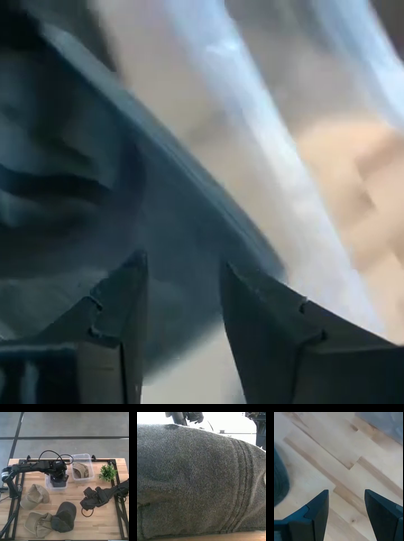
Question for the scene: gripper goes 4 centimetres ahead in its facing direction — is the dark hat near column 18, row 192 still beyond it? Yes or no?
Yes
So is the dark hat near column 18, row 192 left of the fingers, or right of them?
Horizontally, the dark hat near column 18, row 192 is offset from the gripper to the left.
